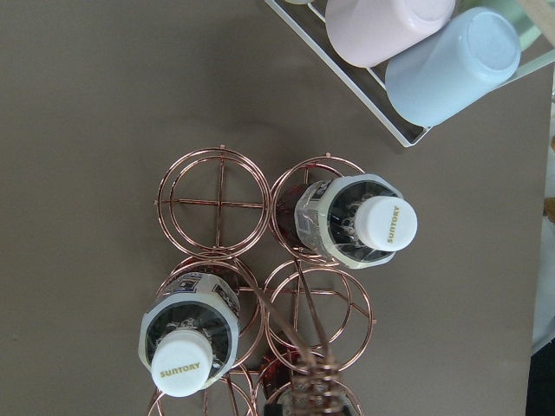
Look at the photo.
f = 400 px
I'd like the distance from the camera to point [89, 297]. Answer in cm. 40.8 cm
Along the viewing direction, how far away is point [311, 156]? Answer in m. 0.435 m
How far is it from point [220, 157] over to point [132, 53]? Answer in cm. 13.9 cm
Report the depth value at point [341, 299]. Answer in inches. 17.4 in
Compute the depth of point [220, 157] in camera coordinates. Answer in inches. 16.3 in
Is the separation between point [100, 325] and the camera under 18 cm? No
